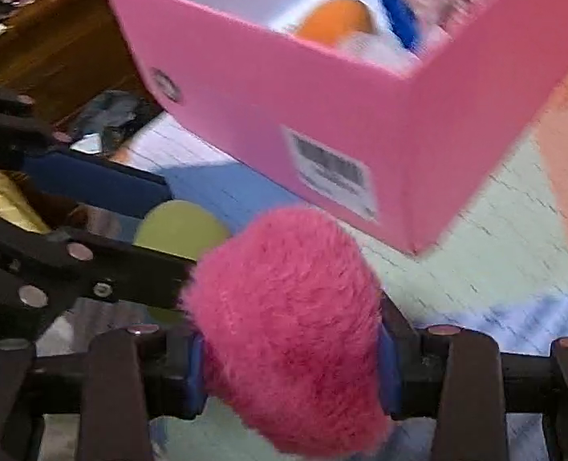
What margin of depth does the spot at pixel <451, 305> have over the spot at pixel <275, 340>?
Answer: About 0.14 metres
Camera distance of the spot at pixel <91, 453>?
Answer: About 0.06 metres
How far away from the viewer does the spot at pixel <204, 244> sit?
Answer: About 0.20 metres
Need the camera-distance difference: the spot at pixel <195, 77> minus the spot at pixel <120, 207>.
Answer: About 0.07 metres
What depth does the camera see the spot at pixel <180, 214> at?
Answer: About 0.21 metres
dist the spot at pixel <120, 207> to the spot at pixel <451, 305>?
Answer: About 0.14 metres
